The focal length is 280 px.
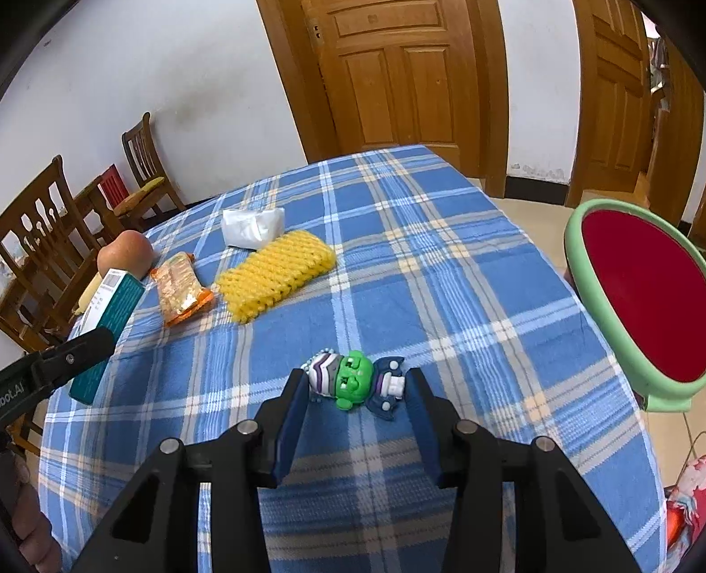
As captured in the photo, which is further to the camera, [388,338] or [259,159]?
[259,159]

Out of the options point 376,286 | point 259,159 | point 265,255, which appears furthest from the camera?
point 259,159

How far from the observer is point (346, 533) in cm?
7.9

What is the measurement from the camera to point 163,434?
12.3 centimetres

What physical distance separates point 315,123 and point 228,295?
127.4cm

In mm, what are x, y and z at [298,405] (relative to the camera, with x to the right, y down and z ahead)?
(-20, 44, 93)

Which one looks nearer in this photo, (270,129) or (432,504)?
(432,504)

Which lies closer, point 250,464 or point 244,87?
point 250,464

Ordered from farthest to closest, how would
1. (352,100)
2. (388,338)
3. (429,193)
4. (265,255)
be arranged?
(352,100), (429,193), (265,255), (388,338)

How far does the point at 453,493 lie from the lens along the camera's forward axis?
0.083 m

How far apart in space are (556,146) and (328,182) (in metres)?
1.215

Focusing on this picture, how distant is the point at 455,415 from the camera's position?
7.9cm

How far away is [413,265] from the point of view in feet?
0.584

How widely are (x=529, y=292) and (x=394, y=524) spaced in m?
0.146

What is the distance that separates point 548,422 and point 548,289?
0.282ft

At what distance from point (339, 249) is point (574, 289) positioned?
20.0 cm

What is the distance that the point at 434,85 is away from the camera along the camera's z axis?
1026mm

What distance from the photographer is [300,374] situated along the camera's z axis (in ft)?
0.355

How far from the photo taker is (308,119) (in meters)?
1.119

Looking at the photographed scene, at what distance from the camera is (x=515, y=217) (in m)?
1.040

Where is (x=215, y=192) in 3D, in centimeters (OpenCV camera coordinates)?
(-89.9, -63.3, 157.4)

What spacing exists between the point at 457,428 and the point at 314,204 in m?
0.245

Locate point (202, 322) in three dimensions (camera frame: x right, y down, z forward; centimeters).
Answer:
(-11.3, 2.5, 18.2)
